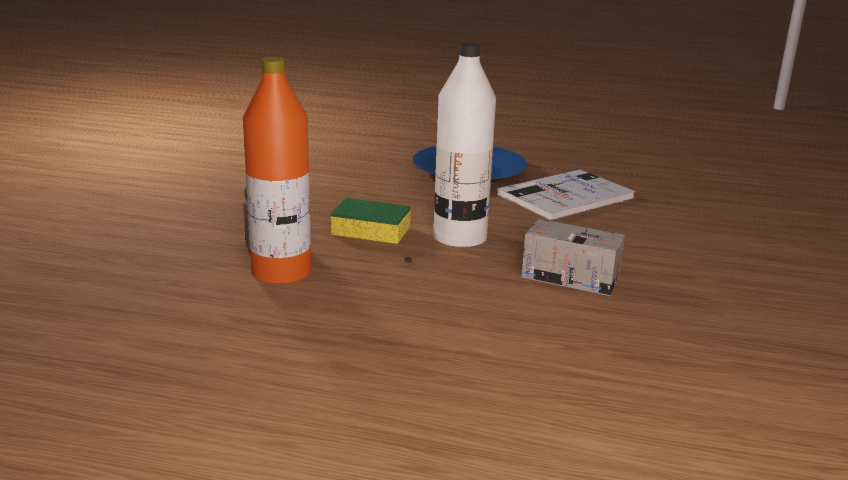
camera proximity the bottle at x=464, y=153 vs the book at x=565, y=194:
The bottle.
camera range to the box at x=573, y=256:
4.0 ft.
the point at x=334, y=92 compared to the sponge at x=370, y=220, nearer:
The sponge at x=370, y=220.
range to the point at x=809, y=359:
3.5 ft.
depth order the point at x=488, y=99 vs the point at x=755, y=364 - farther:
The point at x=488, y=99.
